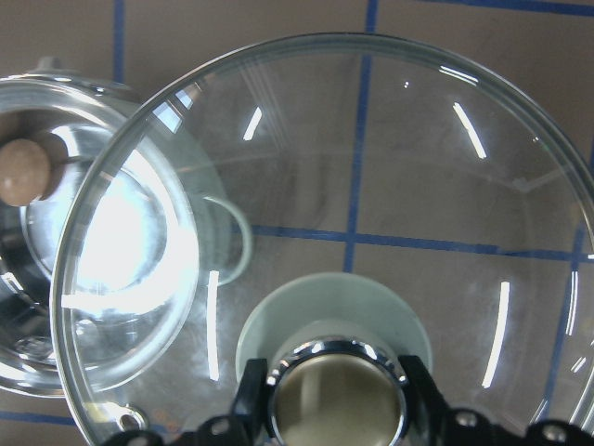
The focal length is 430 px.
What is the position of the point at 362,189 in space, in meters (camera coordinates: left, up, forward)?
(-0.056, 0.029, 0.401)

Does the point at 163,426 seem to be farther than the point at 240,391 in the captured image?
Yes

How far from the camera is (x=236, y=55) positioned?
7.12 inches

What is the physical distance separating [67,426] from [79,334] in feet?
1.209

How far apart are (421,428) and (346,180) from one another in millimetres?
279

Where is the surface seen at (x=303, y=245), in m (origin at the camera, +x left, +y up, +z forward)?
(-0.001, -0.026, 0.428)

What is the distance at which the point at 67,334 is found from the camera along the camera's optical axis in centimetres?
19.8

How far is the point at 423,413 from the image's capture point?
0.124m

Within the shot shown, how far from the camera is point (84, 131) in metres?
0.417

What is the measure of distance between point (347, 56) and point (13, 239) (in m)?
0.407

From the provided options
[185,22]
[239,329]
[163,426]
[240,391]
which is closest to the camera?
[240,391]

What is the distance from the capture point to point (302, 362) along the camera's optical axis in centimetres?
13.2

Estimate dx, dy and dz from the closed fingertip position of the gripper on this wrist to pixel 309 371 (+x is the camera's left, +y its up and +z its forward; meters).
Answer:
(0.009, 0.014, -0.028)

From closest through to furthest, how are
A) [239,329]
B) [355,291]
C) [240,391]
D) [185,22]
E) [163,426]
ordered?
[240,391]
[355,291]
[163,426]
[239,329]
[185,22]

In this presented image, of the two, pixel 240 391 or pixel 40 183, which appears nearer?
pixel 240 391

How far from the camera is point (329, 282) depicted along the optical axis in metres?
0.160

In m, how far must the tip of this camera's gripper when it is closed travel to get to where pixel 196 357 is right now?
0.119

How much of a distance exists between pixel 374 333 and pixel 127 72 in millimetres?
377

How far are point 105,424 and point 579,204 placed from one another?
238 mm

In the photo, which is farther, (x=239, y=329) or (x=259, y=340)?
(x=239, y=329)

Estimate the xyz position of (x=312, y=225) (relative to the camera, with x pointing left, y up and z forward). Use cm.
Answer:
(-1.0, -0.5, 42.4)

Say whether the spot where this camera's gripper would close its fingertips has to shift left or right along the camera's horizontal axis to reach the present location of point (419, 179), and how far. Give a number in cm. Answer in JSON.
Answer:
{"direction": "right", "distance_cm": 9.5}

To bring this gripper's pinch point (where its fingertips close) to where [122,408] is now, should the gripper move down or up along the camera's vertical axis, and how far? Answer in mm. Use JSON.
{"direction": "down", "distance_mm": 33}

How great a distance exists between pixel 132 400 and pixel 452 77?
218mm

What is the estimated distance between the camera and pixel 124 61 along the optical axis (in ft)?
1.364

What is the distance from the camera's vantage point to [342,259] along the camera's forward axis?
465 mm

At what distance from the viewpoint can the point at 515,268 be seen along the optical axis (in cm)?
41.5
